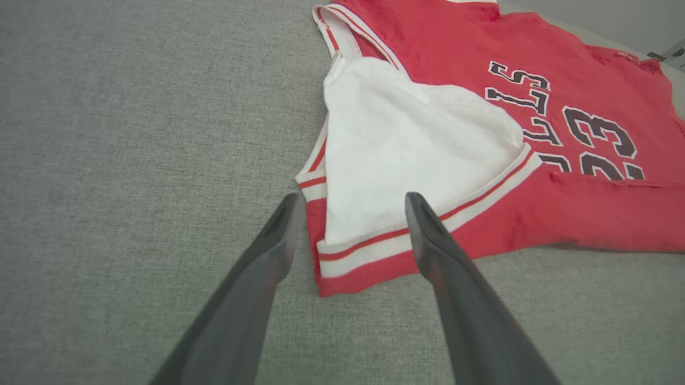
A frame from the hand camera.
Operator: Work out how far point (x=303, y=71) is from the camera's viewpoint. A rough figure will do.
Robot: about 18 cm
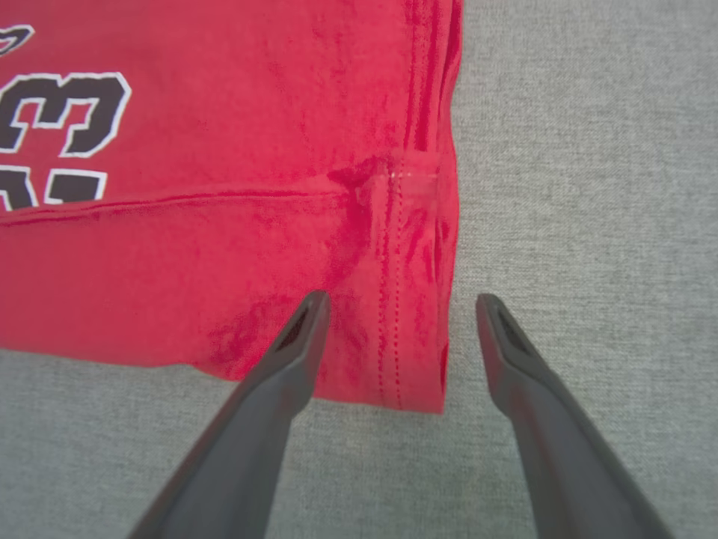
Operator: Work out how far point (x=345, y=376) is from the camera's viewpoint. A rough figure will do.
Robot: about 12 cm
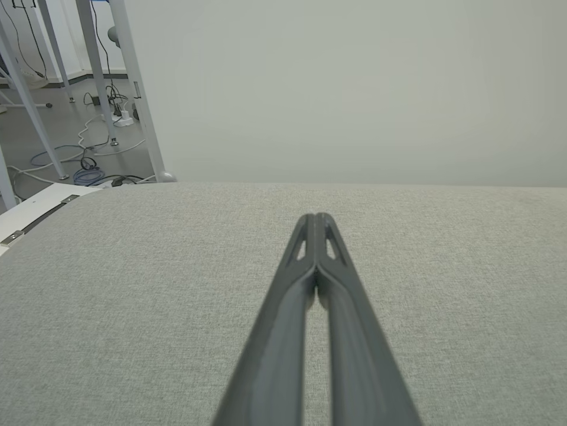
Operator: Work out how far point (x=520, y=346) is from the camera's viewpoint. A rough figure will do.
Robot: about 22 cm
